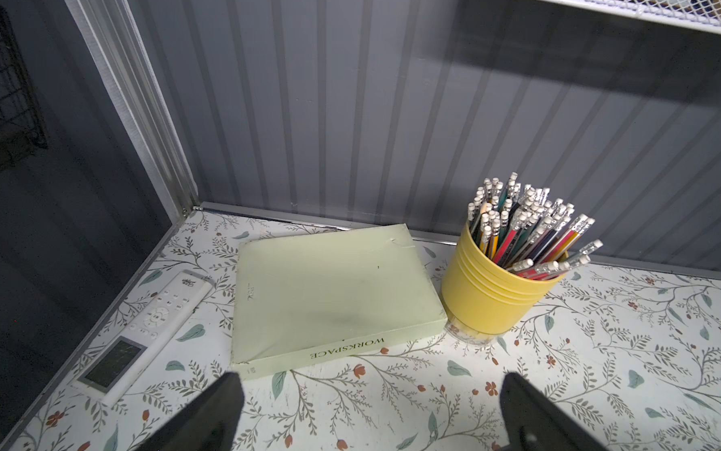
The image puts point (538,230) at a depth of 26.1 cm.
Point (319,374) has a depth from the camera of 33.8 cm.
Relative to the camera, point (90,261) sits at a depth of 38.8 cm.
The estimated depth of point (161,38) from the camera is 38.5 cm.
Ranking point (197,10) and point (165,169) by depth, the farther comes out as point (165,169).
